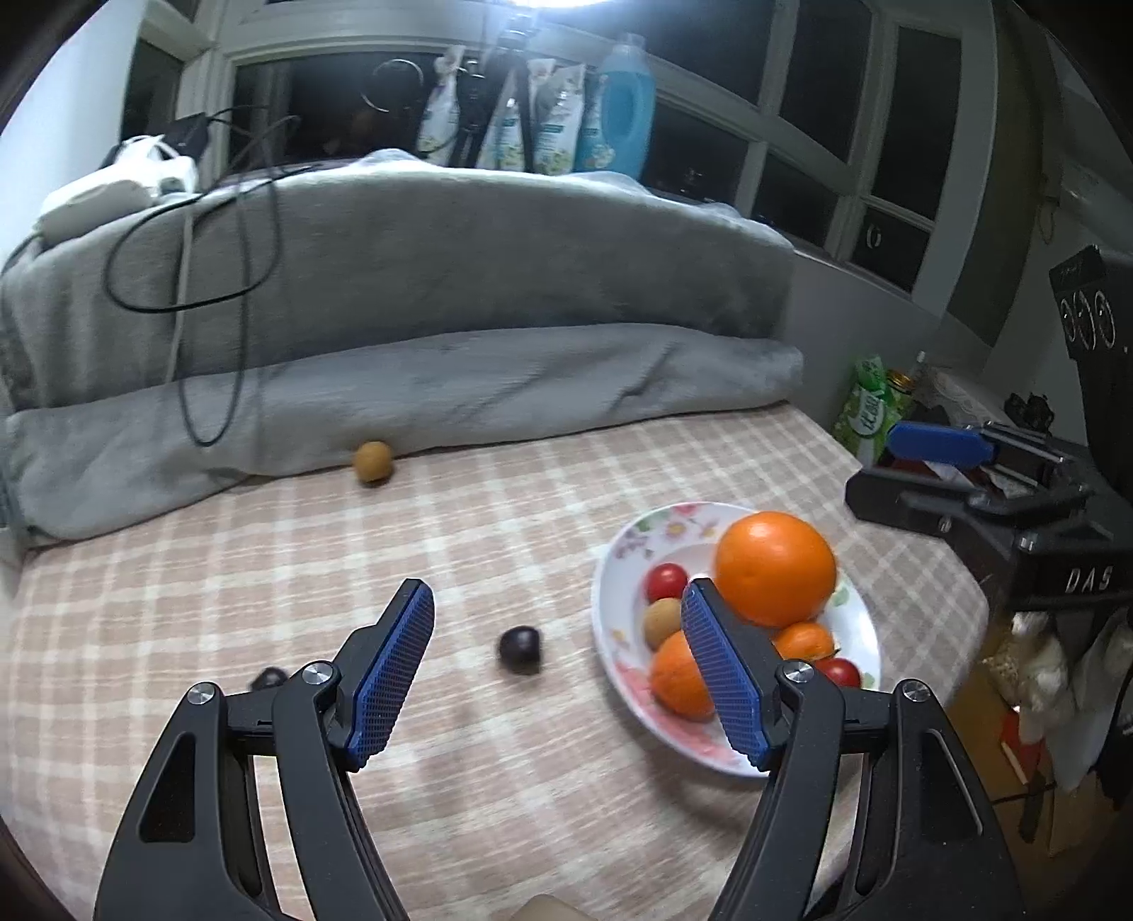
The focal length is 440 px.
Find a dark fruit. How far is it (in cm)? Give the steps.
Location: (520, 646)
Edges: (496, 650), (542, 650)
Size in pixels = 542 - 496 = 46 px
Actual size ~ 2.2 cm
Depth = focal length * actual size / size in pixels = 440 * 2.2 / 46 = 21.0 cm
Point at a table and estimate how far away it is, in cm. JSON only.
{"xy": [212, 610], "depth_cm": 18.0}
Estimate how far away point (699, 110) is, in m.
0.920
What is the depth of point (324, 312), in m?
0.265
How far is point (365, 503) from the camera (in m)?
0.268
